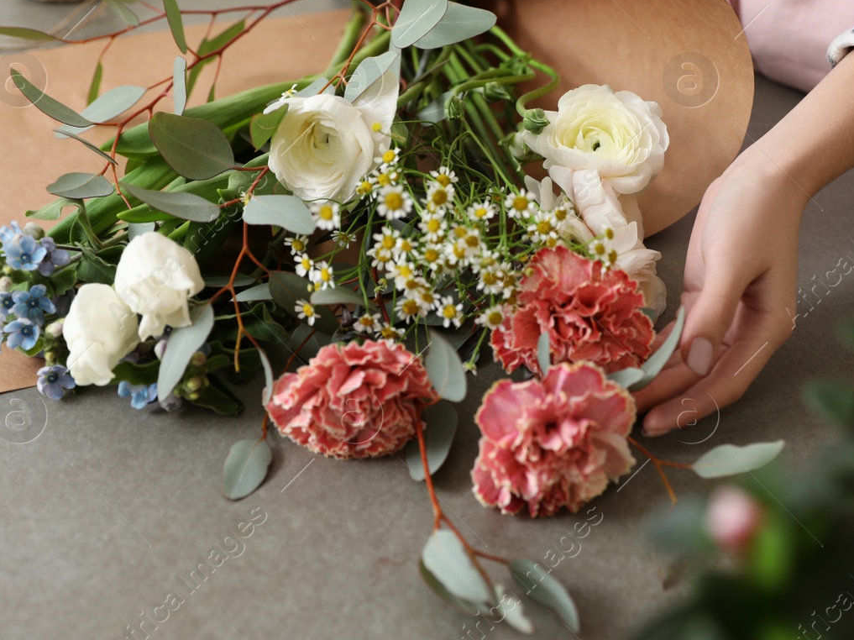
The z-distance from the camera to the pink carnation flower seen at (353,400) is 0.448 m.
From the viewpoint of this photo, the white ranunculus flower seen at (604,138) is 0.534 m away.
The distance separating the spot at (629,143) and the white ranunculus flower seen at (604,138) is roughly 0.012 m.
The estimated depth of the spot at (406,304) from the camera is 0.483 m.
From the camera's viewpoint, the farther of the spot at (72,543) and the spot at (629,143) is the spot at (629,143).
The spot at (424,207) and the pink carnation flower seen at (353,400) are 0.090 m apart.
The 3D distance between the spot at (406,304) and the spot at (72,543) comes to 0.152 m.
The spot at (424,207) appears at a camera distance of 0.495 m.
